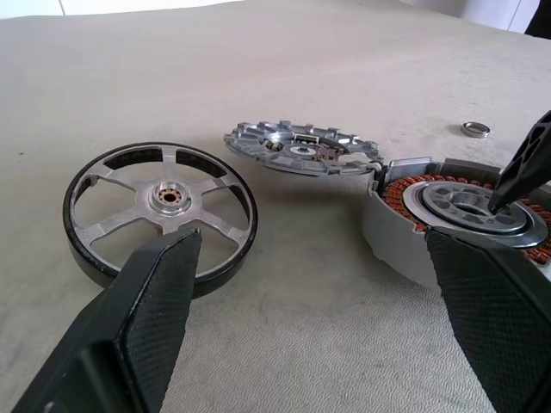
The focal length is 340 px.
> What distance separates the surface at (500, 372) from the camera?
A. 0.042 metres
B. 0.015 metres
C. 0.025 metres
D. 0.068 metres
D.
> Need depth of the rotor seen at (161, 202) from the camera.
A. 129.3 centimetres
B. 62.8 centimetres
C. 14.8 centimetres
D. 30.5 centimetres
C.
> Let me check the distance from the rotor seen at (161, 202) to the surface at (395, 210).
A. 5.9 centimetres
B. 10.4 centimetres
B.
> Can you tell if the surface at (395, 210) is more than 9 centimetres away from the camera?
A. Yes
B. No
A.
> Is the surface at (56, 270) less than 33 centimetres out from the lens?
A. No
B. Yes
B.
